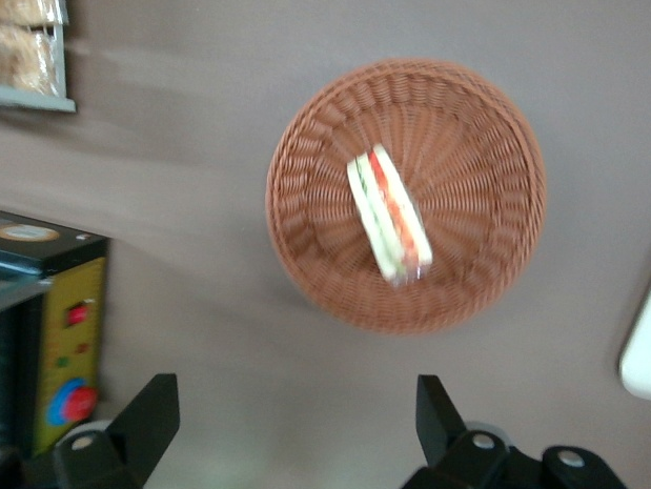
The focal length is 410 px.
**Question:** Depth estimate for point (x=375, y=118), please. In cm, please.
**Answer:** Approximately 46 centimetres

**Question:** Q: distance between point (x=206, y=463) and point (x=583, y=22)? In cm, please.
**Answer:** Approximately 73 centimetres

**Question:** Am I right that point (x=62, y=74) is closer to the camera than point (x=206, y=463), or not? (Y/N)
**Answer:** Y

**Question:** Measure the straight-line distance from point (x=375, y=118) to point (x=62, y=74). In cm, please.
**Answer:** Approximately 36 centimetres

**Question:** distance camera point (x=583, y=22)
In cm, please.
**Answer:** Approximately 43 centimetres

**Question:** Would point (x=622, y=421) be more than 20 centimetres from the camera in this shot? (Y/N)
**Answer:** Y

